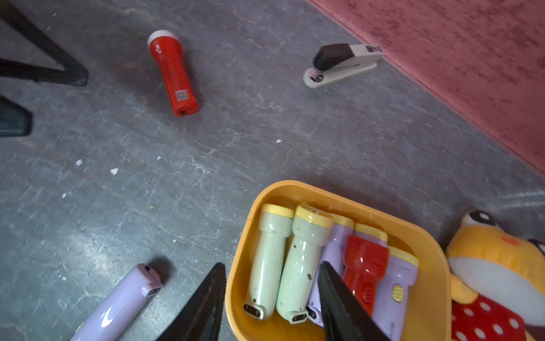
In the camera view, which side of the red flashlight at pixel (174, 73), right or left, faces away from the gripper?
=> left
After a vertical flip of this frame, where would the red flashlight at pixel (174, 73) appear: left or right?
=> left
